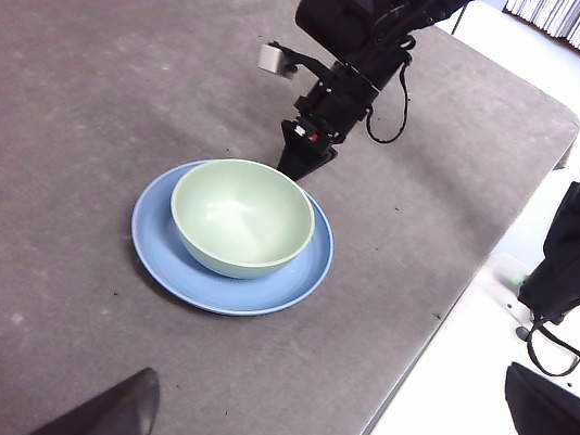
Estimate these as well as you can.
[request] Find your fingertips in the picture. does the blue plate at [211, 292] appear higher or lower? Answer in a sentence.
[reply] In the picture, the blue plate at [211, 292] appears higher than the fingertips.
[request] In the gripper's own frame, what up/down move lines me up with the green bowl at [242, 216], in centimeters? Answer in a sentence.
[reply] The up/down offset of the green bowl at [242, 216] from the tool axis, in the gripper's own frame, is 7.2cm down.
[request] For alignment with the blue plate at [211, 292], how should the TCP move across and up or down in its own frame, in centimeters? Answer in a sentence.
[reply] The in-plane displacement from the gripper axis to the blue plate at [211, 292] amounts to 12.1cm left and 12.6cm down.
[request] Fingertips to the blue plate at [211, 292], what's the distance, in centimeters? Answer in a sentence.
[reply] From the end effector fingertips to the blue plate at [211, 292] it is 37.8cm.
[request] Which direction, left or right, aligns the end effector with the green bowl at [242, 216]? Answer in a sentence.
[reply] Relative to my fingers, the green bowl at [242, 216] is on my left.
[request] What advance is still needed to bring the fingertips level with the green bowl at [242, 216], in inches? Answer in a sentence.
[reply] For the fingertips to be even with the green bowl at [242, 216], the arm must advance 16.5in.
